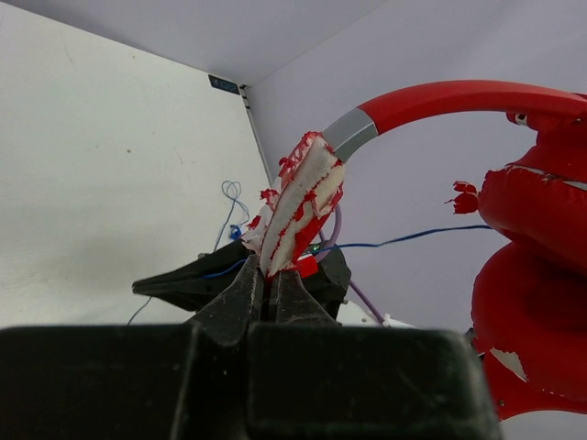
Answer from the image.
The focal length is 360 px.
Find the depth of point <449, 161>. I need it in centimeters. No need to be exact.
Answer:
78
What's the camera's distance to point <447, 215> (centimeters)? No need to be exact.
Answer:
79
Which is closest to the camera between point <210, 244> and point <527, 303>?
Answer:
point <527, 303>
I want to know how far point <225, 337> is from point <390, 187>. I need it in centimeters. No need to be exact.
Answer:
83
Please compute the straight-line distance between point <548, 269> and point <447, 215>. I need it in centimeters. No need to be exact.
Answer:
68
